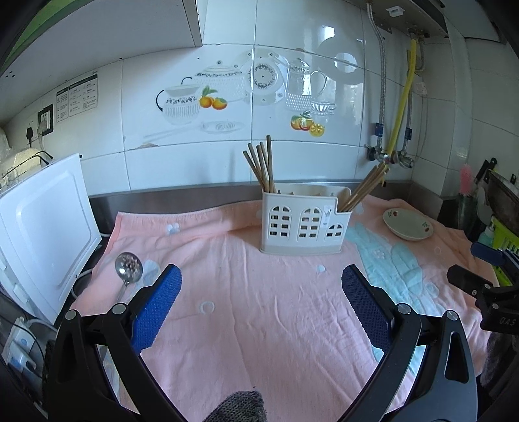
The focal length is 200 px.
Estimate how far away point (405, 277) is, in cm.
34.7
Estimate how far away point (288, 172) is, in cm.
53.2
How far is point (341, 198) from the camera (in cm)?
43.2
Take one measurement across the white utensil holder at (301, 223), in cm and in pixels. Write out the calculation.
Physical size ≈ 15.6 cm
Edges: (304, 255), (308, 184)
Size in pixels = √((308 - 304)² + (255 - 184)²) = 71 px
